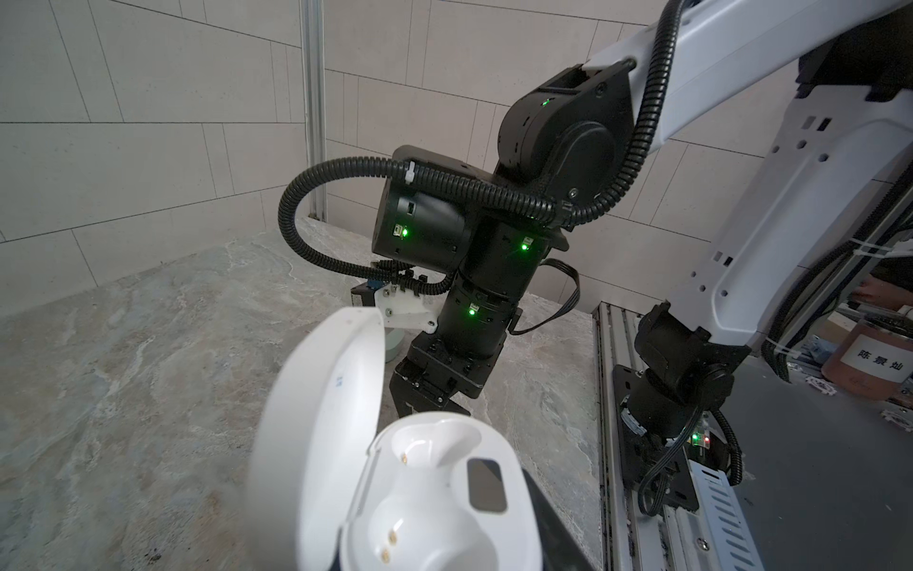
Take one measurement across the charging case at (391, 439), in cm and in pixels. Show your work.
Physical size ≈ 5.7 cm
Endpoints: (255, 439), (505, 439)
Size in the image = 505 - 255 = 250 px
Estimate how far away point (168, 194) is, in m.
0.539
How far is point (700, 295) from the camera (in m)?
0.316
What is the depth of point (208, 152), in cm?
57.4
